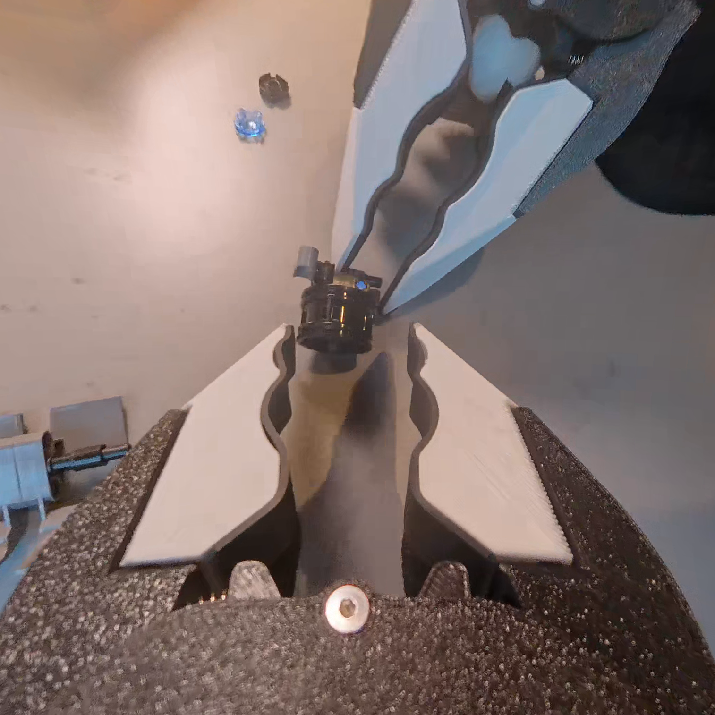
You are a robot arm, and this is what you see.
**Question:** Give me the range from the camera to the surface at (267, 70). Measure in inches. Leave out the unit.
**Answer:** 8.6

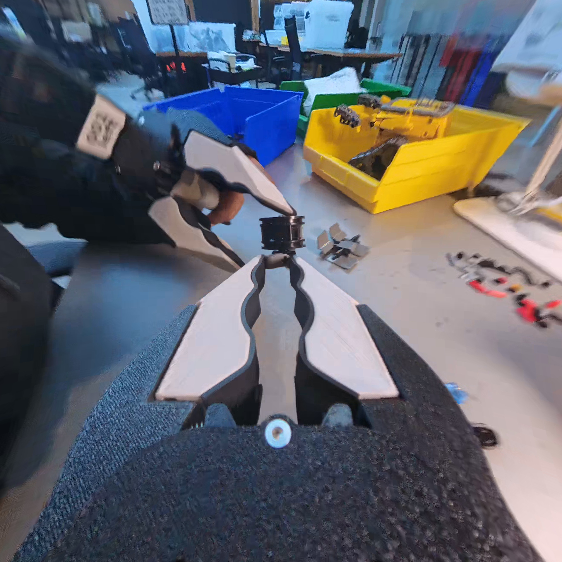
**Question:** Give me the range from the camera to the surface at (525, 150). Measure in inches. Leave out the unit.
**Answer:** 107.8

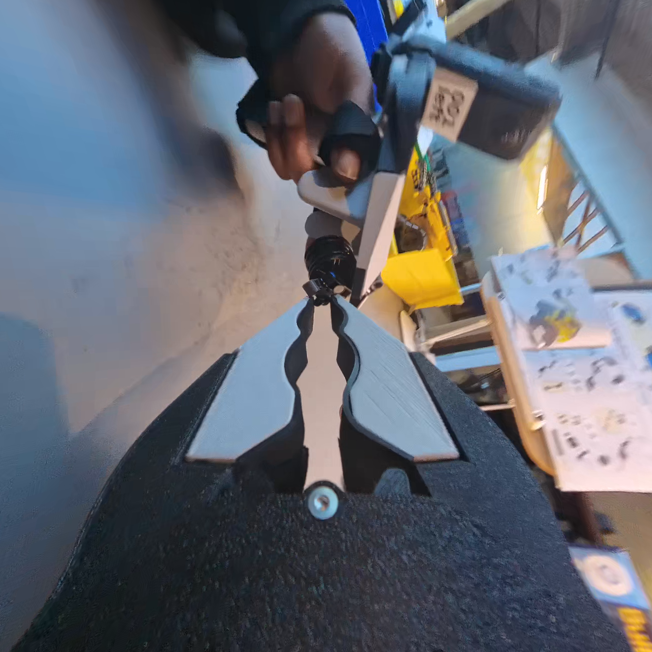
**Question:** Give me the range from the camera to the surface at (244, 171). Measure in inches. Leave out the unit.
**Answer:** 8.4

